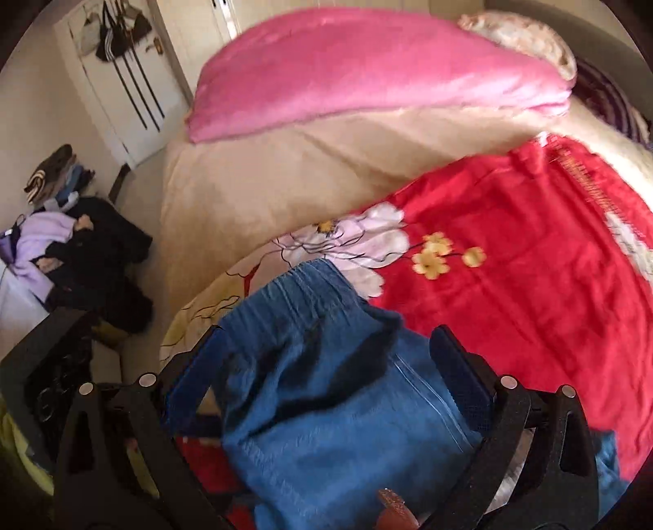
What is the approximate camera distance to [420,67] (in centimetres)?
33.4

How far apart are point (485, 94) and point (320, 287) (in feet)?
1.738

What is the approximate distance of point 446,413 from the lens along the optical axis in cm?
10.5

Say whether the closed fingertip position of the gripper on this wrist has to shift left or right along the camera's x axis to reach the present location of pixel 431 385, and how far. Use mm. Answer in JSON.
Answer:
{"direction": "right", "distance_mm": 52}

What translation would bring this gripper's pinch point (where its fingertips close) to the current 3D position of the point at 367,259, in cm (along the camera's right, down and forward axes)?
(3.1, -3.7, 6.7)

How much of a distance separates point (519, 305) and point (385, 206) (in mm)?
150

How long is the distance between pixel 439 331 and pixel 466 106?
1.644ft

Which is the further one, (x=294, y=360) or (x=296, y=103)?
(x=296, y=103)

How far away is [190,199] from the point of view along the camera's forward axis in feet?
1.035

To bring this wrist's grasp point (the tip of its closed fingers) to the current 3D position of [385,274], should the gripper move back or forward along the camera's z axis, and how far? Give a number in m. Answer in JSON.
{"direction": "forward", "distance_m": 0.058}

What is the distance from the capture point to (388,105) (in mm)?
379

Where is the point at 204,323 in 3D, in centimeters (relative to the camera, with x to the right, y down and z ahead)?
(-10.4, 5.4, 19.3)

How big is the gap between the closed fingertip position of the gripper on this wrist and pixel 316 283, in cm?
2.5

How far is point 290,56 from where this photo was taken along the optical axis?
0.352m

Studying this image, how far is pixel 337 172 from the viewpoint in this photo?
0.296 metres

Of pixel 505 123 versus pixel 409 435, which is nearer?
pixel 409 435

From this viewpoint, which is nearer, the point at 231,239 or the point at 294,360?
the point at 294,360

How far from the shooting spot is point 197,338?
18.6cm

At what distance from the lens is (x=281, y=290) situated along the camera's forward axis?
0.131 m

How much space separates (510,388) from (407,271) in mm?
134

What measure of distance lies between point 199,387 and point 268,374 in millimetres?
38

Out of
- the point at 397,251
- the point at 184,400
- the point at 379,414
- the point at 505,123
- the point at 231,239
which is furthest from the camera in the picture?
the point at 505,123

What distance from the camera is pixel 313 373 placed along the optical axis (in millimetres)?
109

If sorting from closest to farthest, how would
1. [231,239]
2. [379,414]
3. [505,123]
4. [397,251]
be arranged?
[379,414] < [397,251] < [231,239] < [505,123]

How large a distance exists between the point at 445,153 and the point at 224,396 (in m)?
0.350

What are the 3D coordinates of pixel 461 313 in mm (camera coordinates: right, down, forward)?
(97, 38, 159)

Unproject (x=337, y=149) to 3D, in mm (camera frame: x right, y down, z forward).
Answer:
(15, -156, 329)
